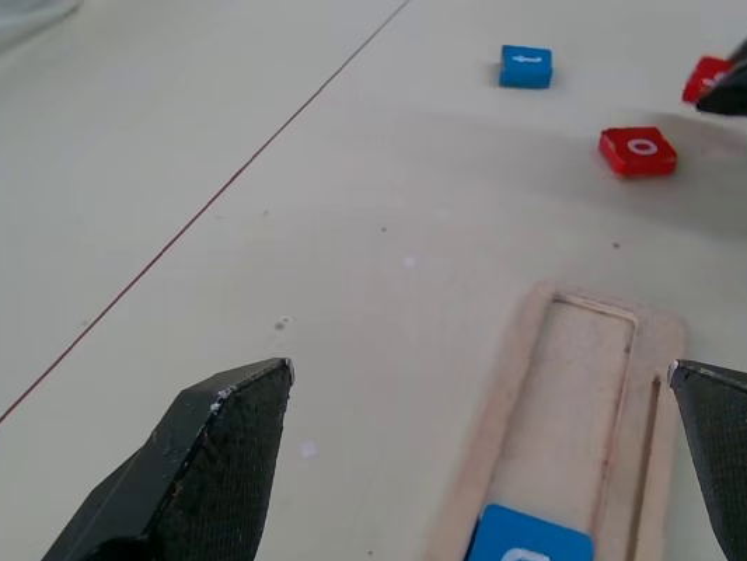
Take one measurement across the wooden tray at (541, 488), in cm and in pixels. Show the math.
Actual size ~ 6.2 cm
Opposite edges: (457, 476), (666, 507)
Size in pixels = sqrt((666 - 457)**2 + (507 - 476)**2) = 211 px
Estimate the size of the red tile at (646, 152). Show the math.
Actual size ~ 3.5 cm
Opposite edges: (600, 152), (674, 152)
Size in pixels = 674 - 600 = 74 px
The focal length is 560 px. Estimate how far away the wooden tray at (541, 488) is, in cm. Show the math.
Depth = focal length * actual size / size in pixels = 560 * 6.2 / 211 = 16.5 cm
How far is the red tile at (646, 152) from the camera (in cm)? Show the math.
Depth = focal length * actual size / size in pixels = 560 * 3.5 / 74 = 26.5 cm
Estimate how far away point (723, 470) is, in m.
0.085
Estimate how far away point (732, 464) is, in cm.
8.2
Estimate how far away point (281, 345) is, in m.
0.201
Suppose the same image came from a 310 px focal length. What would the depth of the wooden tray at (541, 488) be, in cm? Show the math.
Depth = focal length * actual size / size in pixels = 310 * 6.2 / 211 = 9.1 cm
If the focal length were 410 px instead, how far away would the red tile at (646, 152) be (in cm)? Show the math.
Depth = focal length * actual size / size in pixels = 410 * 3.5 / 74 = 19.4 cm
